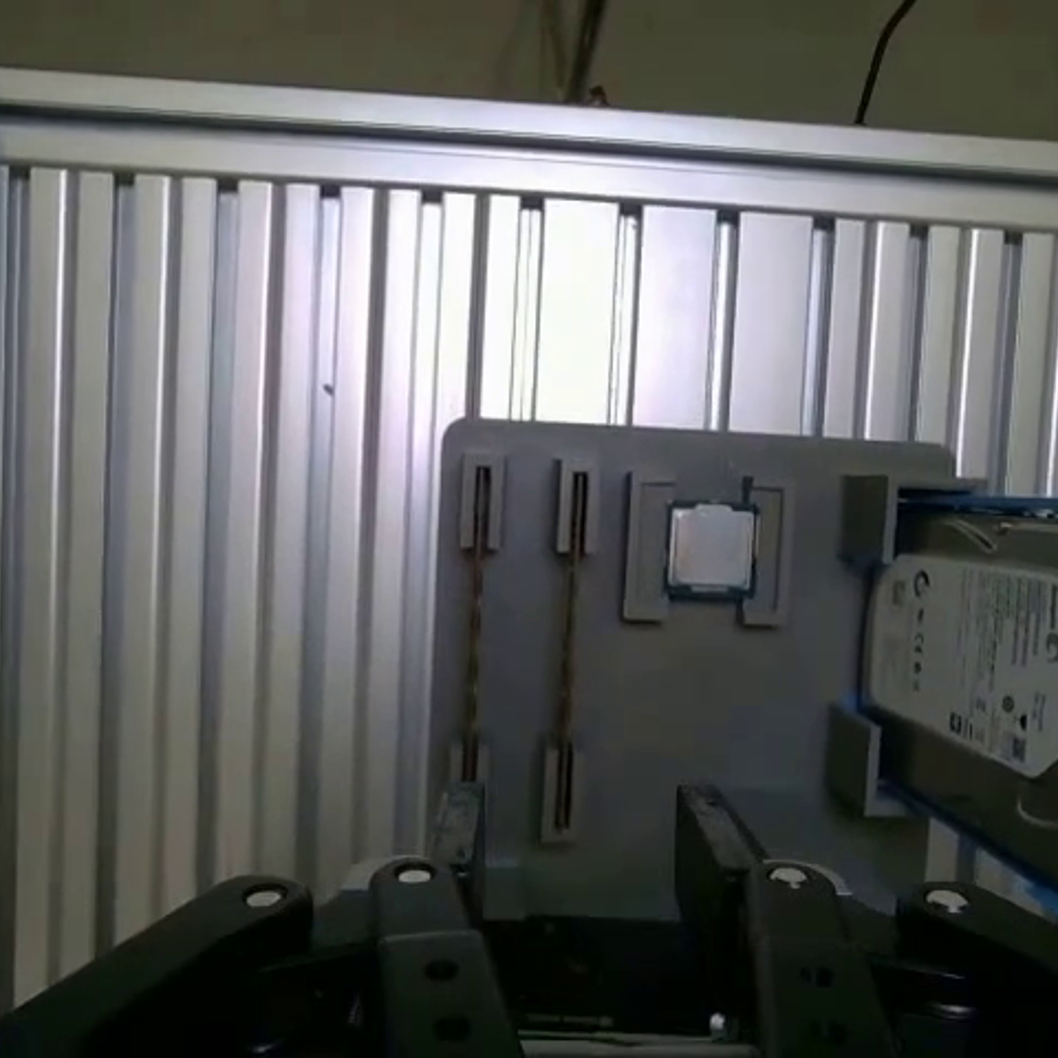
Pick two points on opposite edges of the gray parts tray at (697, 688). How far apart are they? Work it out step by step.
Physical size ≈ 16.8 cm
Edge pixels: (434, 666), (853, 685)
Apparent size = √((853 − 434)² + (685 − 666)²) = 419 px
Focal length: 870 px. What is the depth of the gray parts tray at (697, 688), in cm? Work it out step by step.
Depth = focal length × physical size / apparent size = 870 × 16.8 / 419 = 34.9 cm
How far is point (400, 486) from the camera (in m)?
0.34
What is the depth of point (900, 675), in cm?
31.5
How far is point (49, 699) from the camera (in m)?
0.34
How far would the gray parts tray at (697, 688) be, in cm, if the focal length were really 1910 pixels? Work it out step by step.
Depth = focal length × physical size / apparent size = 1910 × 16.8 / 419 = 76.6 cm
